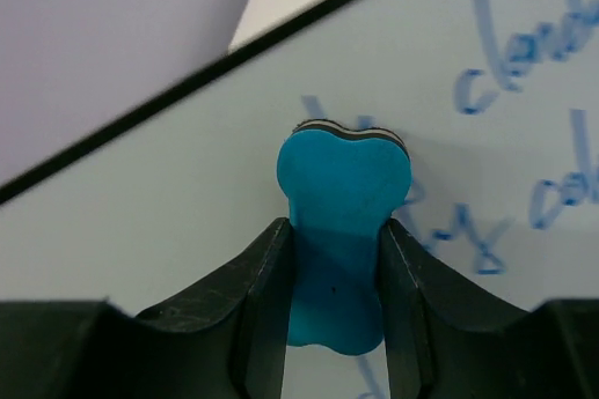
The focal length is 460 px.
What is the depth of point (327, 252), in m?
0.137
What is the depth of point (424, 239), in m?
0.155
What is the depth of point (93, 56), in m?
0.589
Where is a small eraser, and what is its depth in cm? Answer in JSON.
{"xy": [342, 182], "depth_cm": 13.4}
